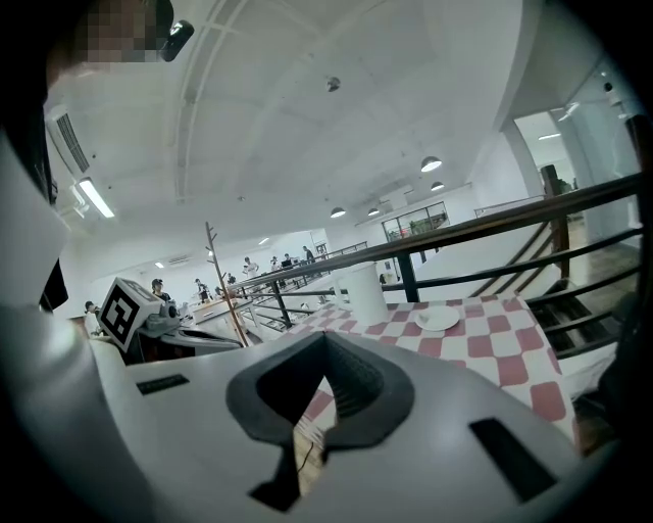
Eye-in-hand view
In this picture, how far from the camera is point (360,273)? About 57.8 cm
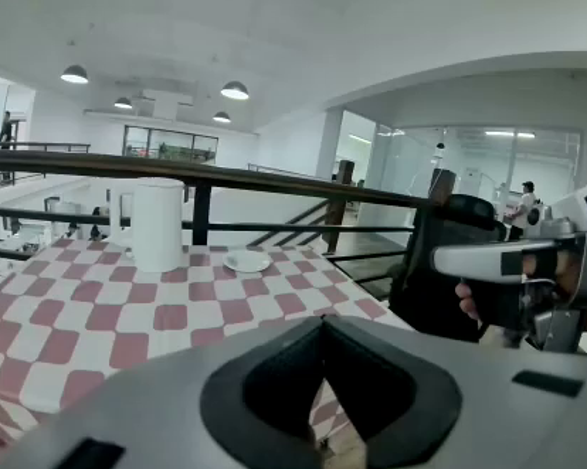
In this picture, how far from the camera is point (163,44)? About 304.2 cm
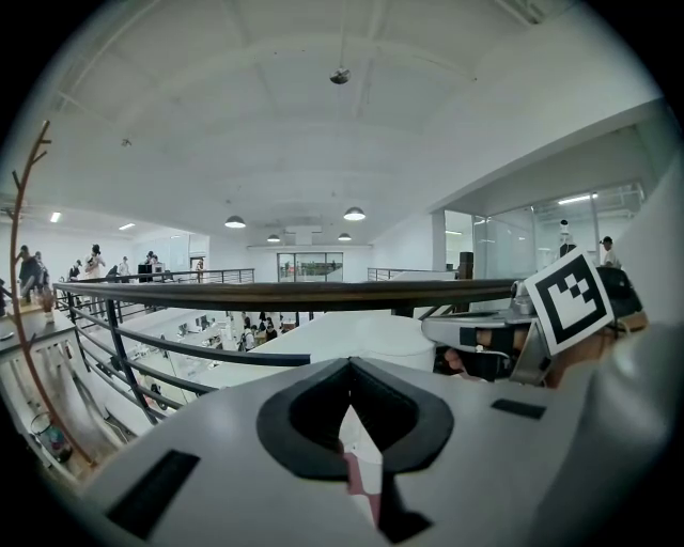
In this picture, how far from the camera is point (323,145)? About 270.7 cm
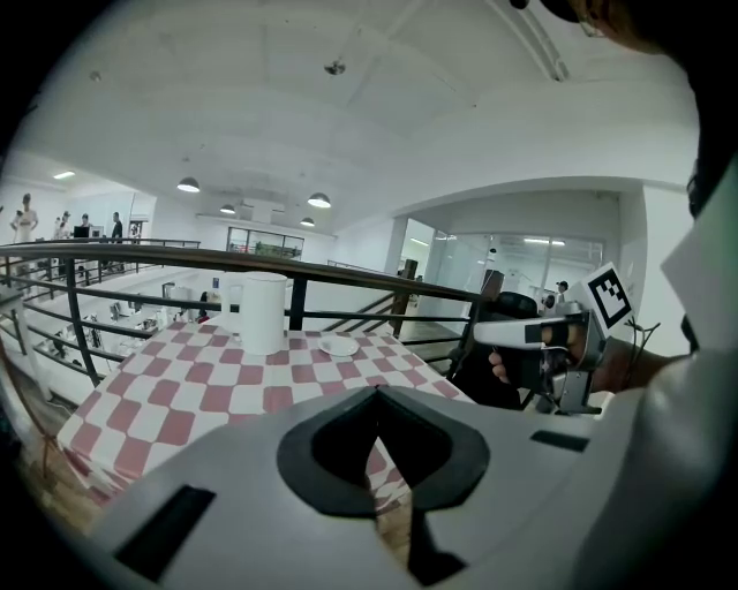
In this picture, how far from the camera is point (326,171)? About 373.0 cm
